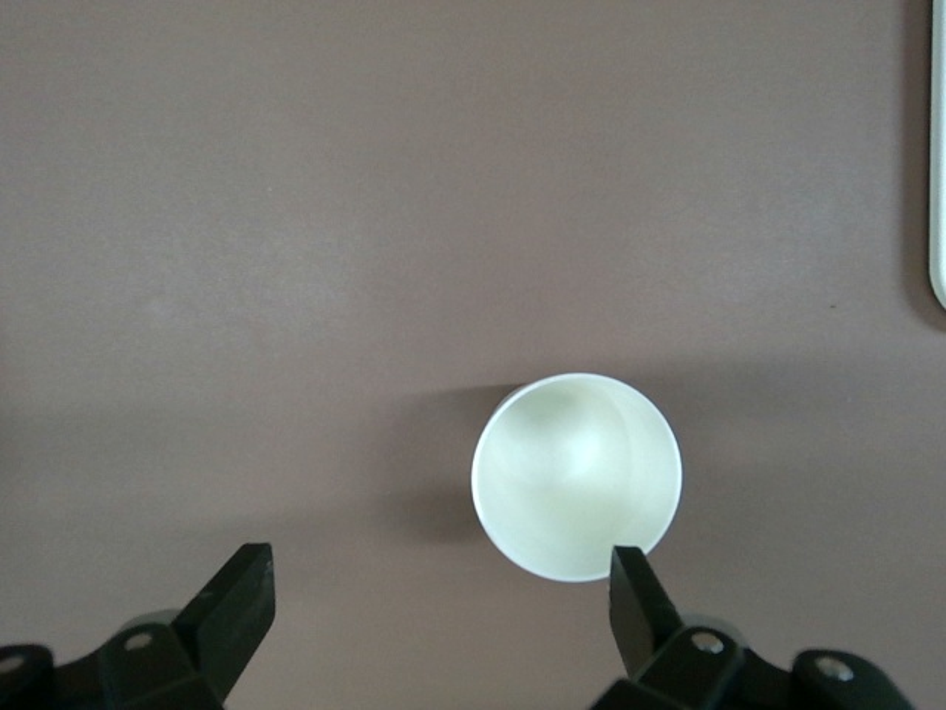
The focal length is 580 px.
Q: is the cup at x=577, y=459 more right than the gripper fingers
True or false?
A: true
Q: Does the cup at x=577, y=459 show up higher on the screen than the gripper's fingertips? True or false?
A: True.
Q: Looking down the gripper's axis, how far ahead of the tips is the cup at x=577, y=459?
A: 4.9 inches forward.
